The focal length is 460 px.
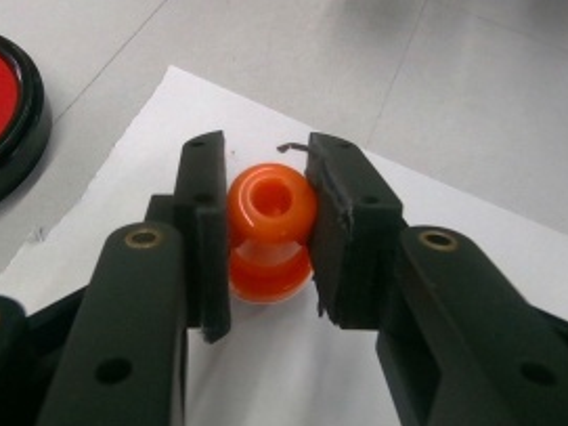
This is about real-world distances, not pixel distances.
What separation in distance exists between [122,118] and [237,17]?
0.213 feet

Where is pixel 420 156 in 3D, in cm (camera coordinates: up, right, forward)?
(1.9, 4.4, 15.6)

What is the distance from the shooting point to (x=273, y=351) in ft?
0.378

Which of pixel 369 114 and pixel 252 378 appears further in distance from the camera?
pixel 369 114

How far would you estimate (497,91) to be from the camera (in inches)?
7.06

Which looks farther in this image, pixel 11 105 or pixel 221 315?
pixel 11 105

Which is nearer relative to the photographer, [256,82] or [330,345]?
[330,345]

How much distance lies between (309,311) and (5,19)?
14.6 centimetres

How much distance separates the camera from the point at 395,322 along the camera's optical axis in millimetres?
78

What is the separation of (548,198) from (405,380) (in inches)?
4.38

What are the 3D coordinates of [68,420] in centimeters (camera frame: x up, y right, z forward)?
(-2.0, -2.0, 4.1)

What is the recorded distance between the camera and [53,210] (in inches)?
4.79

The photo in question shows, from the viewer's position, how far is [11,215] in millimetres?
119

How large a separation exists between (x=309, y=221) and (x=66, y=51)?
4.44 inches

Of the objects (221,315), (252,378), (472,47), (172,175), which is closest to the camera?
(221,315)

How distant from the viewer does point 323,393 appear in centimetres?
11.3

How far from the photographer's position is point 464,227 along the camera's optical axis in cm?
14.5

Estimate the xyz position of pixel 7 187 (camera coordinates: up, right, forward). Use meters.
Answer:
(0.007, -0.077, 0.119)

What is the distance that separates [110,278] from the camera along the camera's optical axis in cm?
6.1

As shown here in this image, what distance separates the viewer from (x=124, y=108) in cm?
14.4

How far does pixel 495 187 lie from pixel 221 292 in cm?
11.4

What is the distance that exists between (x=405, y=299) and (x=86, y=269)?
83 millimetres

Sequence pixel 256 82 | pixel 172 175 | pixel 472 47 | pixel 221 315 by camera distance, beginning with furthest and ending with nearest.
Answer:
pixel 472 47 > pixel 256 82 > pixel 172 175 > pixel 221 315
